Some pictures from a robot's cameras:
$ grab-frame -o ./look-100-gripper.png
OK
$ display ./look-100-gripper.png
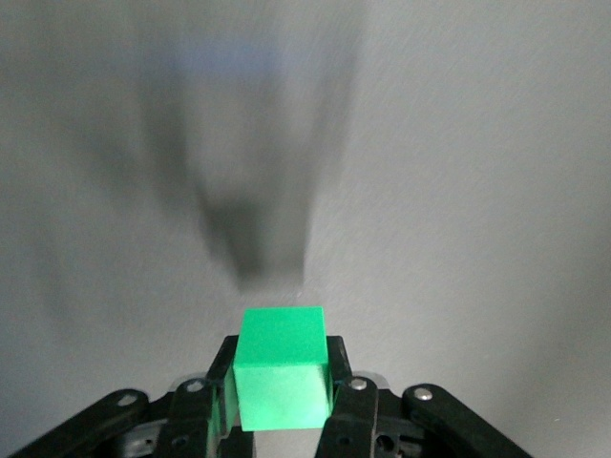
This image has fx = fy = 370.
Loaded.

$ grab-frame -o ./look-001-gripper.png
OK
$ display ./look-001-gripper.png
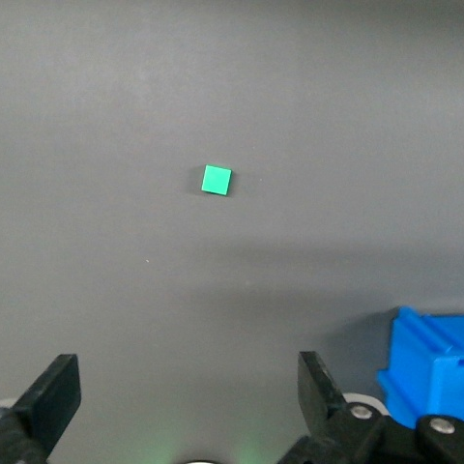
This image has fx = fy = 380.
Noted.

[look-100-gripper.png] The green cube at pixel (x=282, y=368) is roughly three centimetres across.
